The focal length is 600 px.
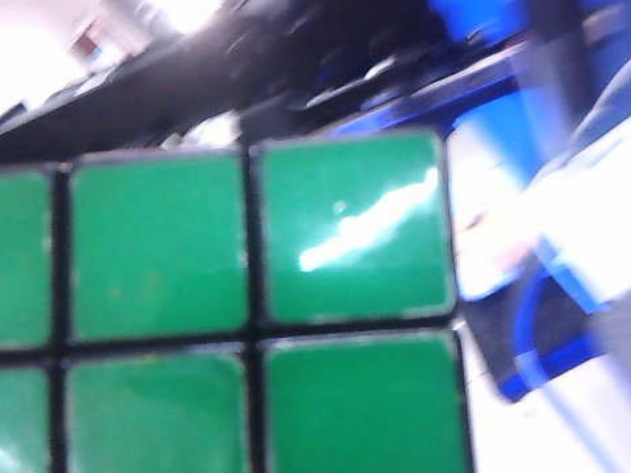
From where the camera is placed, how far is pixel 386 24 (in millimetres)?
282

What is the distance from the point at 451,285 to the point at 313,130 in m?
0.222

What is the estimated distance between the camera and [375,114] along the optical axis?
0.274 m

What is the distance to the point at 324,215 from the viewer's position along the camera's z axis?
5.8 cm

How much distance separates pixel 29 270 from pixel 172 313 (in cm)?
1.5

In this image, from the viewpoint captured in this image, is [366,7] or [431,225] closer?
[431,225]

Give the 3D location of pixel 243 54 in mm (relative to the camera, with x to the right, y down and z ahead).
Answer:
(-39, -97, 325)

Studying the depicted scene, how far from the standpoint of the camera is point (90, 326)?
0.190 feet

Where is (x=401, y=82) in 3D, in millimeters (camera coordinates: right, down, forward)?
(38, -68, 271)

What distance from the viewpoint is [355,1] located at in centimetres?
29.6

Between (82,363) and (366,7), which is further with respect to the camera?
(366,7)

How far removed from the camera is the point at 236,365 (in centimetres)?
5.7

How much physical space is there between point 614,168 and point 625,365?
0.225 m

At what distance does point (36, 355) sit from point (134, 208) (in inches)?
0.66

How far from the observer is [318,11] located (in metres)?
0.304

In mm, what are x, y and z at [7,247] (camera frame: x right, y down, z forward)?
(-30, 1, 59)

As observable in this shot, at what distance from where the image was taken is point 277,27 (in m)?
0.313

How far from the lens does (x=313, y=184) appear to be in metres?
0.058

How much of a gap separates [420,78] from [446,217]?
0.224 metres
